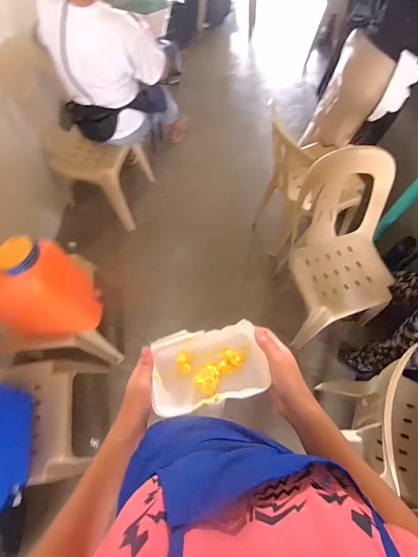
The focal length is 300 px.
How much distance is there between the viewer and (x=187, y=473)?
0.315 m

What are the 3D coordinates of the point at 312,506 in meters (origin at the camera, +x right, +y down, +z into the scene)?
(0.088, 0.195, 0.261)

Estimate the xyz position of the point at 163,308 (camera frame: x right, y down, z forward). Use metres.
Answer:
(-0.281, 0.183, 1.864)

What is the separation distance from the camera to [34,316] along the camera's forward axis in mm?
1023

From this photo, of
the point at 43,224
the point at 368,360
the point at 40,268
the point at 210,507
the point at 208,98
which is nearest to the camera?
the point at 210,507

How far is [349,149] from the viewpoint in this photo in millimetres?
1072

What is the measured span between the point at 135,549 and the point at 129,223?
4.967 ft

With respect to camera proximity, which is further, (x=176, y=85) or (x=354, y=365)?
(x=176, y=85)

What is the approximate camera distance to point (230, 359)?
1.515 feet

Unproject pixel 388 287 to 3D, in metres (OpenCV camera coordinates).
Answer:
(0.730, 0.036, 1.237)

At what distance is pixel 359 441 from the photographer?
3.431 feet

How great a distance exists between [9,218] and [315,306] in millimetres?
1420

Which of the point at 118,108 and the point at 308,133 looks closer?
the point at 118,108

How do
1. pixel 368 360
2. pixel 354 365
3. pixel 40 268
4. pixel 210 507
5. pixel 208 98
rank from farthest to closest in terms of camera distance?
1. pixel 208 98
2. pixel 354 365
3. pixel 368 360
4. pixel 40 268
5. pixel 210 507

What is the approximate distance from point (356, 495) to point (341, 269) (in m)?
1.118

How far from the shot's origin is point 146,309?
1.855 m

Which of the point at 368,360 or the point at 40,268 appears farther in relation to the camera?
the point at 368,360

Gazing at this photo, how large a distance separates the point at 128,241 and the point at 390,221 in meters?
1.445

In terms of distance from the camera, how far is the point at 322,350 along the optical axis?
4.855ft

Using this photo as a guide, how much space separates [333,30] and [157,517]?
2644mm

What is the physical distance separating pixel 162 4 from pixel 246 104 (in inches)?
24.42

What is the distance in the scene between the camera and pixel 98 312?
1.133 meters

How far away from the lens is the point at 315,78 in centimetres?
229.1
